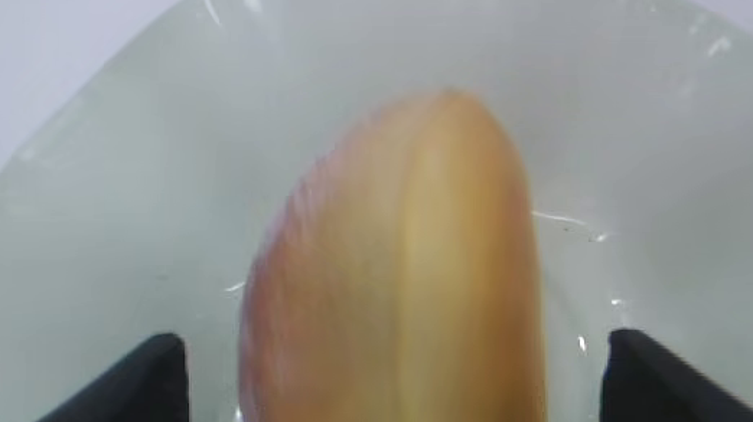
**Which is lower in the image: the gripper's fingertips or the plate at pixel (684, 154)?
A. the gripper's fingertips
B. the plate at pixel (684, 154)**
A.

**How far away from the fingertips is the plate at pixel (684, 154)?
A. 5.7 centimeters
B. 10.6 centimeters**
B.

